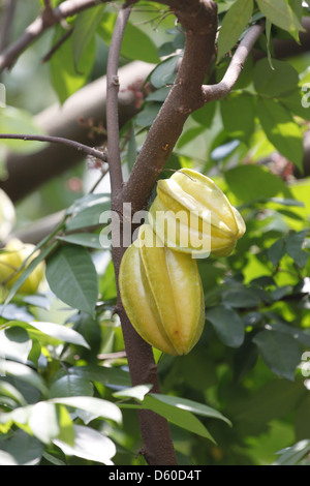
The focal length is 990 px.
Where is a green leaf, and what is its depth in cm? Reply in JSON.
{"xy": [51, 332], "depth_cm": 72.5}
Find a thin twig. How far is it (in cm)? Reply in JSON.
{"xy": [113, 101], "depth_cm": 81.2}
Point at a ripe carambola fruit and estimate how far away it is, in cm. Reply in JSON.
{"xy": [162, 294], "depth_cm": 71.0}
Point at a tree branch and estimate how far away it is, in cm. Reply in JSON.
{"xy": [131, 339], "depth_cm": 74.7}
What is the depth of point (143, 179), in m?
0.739
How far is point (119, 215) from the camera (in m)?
0.753
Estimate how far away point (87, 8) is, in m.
0.949
